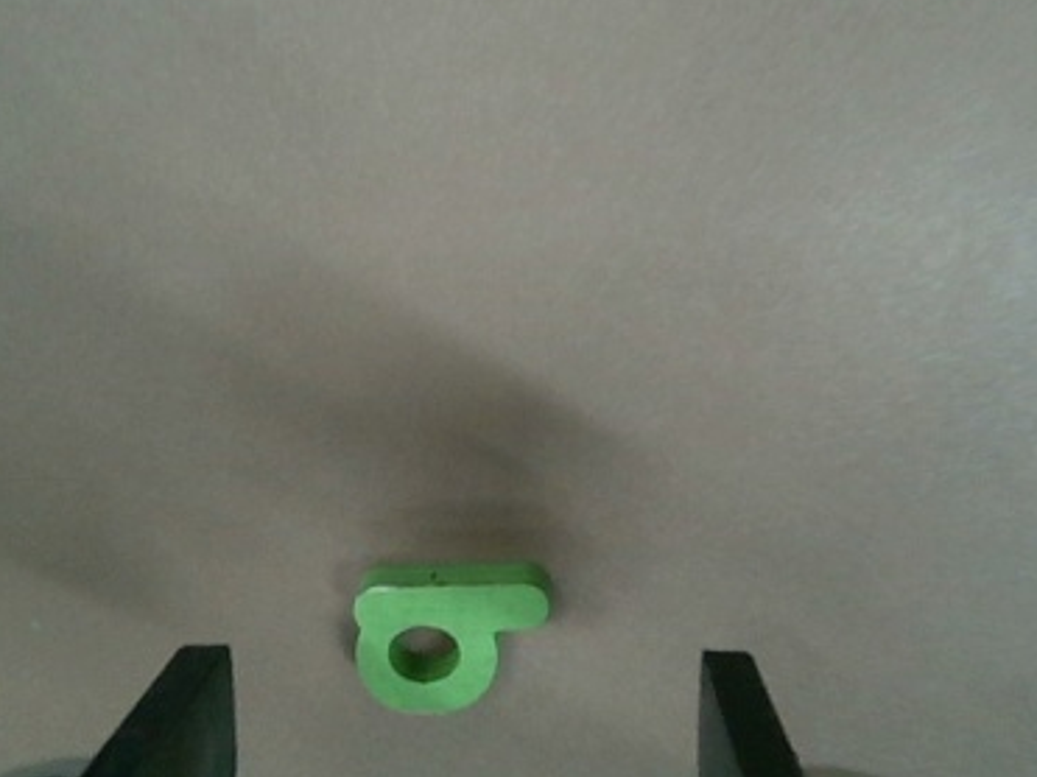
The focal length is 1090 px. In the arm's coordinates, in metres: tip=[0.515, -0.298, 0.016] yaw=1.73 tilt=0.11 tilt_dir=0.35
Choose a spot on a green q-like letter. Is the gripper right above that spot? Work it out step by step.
Green q-like letter: at (434, 630)
Where the gripper would land: (468, 675)
Offset right in the image: about -0.006 m
Offset up in the image: about 0.005 m
Image right, in the arm's axes = (cos(yaw), sin(yaw)) = (cos(1.73), sin(1.73)) = (-0.159, 0.987)
Image up, in the arm's axes = (-sin(yaw), cos(yaw)) = (-0.987, -0.159)
Move = offset right * image right + offset up * image up = -0.006 * (-0.159, 0.987) + 0.005 * (-0.987, -0.159) = (-0.004, -0.007) m
Goal = tip + move = (0.515, -0.298) + (-0.004, -0.007) = (0.511, -0.305) m
Length of the move = sqrt((-0.004)^2 + (-0.007)^2) = 0.008 m
Lined up (within 0.02 m)? 0.008 < 0.02, so yes
